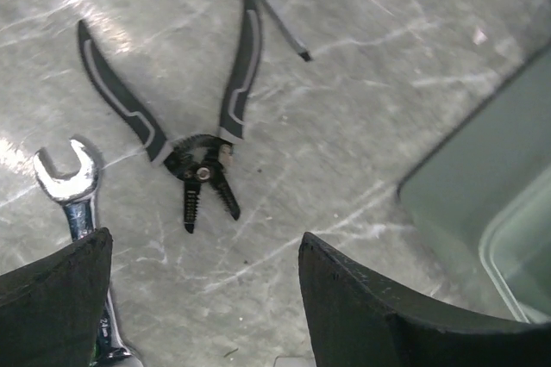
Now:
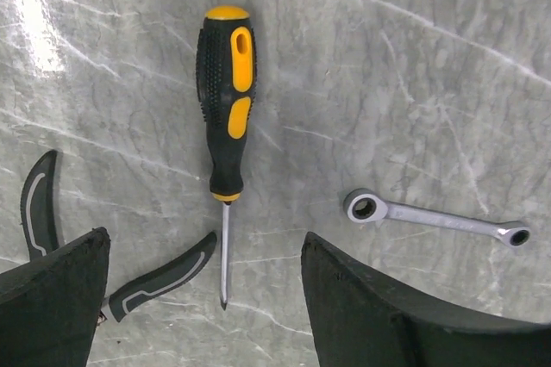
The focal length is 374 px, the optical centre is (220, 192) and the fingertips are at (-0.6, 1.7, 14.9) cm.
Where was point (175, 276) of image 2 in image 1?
[246, 57]
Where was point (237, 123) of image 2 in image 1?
out of view
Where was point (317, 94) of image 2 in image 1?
out of view
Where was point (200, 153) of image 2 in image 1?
out of view
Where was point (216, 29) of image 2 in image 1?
out of view
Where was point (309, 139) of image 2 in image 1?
out of view
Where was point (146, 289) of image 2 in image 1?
[236, 85]
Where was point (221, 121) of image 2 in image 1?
out of view
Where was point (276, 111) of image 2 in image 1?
out of view
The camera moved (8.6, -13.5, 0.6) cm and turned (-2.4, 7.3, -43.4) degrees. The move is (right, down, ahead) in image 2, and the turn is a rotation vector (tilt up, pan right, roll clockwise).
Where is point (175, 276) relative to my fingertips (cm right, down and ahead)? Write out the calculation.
Match in image 1: (246, 57)
Lens distortion: small
Without the rotation = (246, 57) rotated by (2.4, -7.3, 43.4) degrees = (294, 81)
Disparity in y = 81 − 276 = -195 px
Pixels from centre = 81 − 192 = -111 px
Depth = (focal length × move down − pixels from centre × move ahead) ÷ disparity = (374 × (-13.5) − (-111) × 0.6) ÷ (-195) = (-5049 − (-66.6)) ÷ (-195) = -4982.4 ÷ (-195) = 25.6 cm
Right of the camera = (x − centre x) × depth ÷ focal length = (175 − 220) × 25.6 ÷ 374 = -3.1 cm
Down from the camera = (y − centre y) × depth ÷ focal length = (276 − 192) × 25.6 ÷ 374 = 5.7 cm
From the fingertips = (right, down, depth) − fingertips = (-3.1, 5.7, 25.6) − (-0.6, 1.7, 14.9) = (-2.5, 4.0, 10.7) cm
Between the fingers? no
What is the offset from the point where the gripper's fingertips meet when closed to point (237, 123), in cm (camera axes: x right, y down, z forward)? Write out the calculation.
Match in image 1: out of view, so can't triangulate
Depth ≈ 19.2 cm
Right of the camera = (x − centre x) × depth ÷ focal length = (237 − 220) × 19.2 ÷ 374 = 0.9 cm
Down from the camera = (y − centre y) × depth ÷ focal length = (123 − 192) × 19.2 ÷ 374 = -3.5 cm
From the fingertips = (right, down, depth) − fingertips = (0.9, -3.5, 19.2) − (-0.6, 1.7, 14.9) = (1.5, -5.2, 4.3) cm
Between the fingers? no
